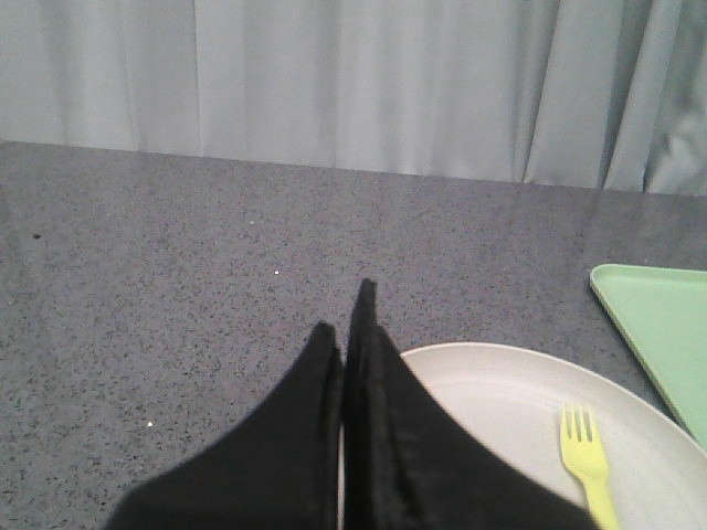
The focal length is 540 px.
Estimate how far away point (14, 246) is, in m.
0.506
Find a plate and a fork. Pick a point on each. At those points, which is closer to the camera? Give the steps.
Plate: at (497, 398), depth ≈ 36.8 cm
Fork: at (586, 453), depth ≈ 33.0 cm
Depths: 33.0 < 36.8
Closer: fork
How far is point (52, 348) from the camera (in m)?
0.388
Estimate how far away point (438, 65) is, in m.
0.673
